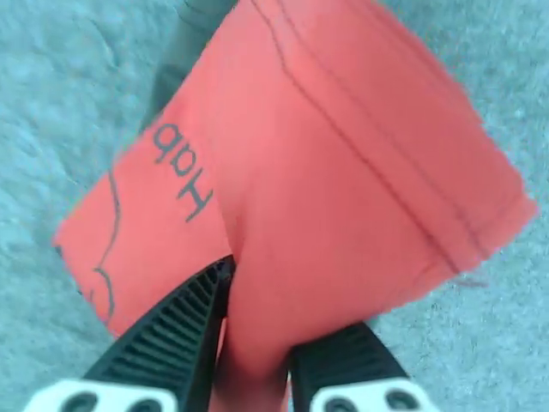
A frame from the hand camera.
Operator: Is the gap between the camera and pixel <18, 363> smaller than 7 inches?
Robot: no
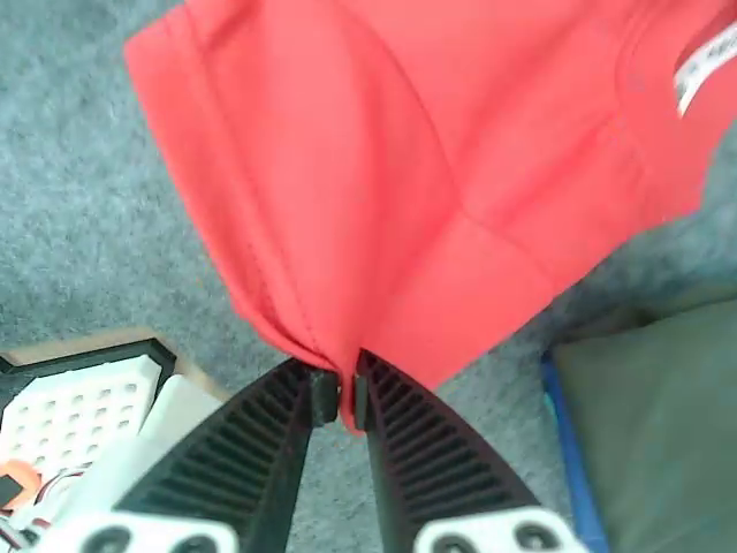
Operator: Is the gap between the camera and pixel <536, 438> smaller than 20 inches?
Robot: yes
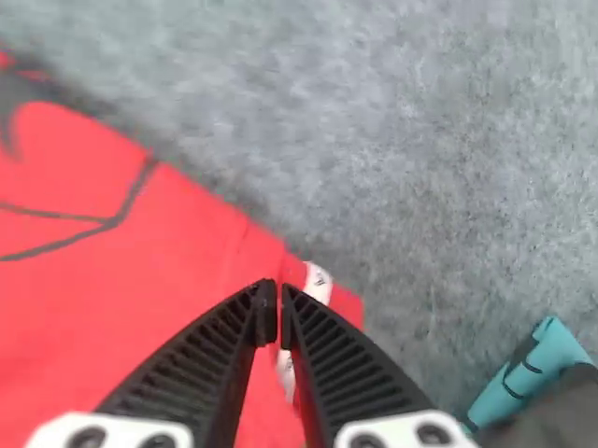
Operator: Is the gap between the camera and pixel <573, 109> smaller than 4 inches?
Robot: no
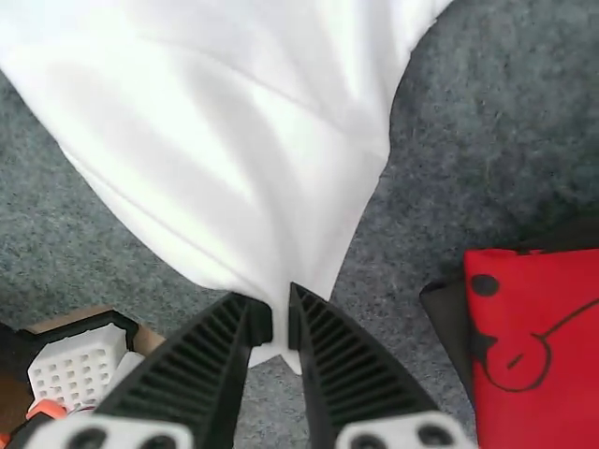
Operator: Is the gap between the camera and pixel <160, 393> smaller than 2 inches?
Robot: no
